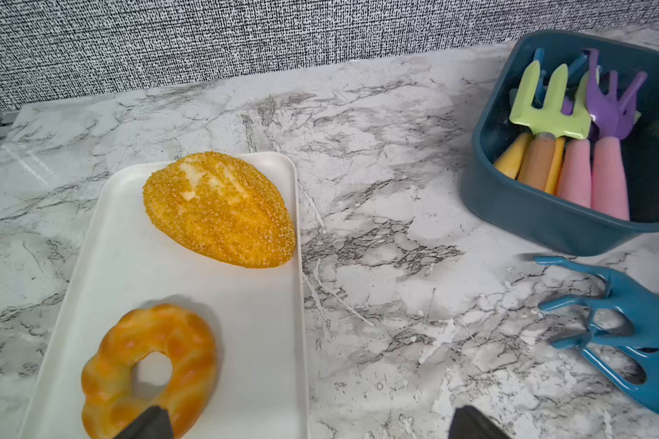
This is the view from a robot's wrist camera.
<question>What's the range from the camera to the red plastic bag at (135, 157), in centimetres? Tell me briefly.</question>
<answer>This image doesn't seem to have a red plastic bag in it.</answer>
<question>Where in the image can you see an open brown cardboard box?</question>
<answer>This photo doesn't show any open brown cardboard box.</answer>
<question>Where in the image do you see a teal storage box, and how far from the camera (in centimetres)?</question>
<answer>(536, 224), 25.7 cm</answer>
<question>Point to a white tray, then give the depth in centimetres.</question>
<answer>(260, 348), 25.0 cm</answer>
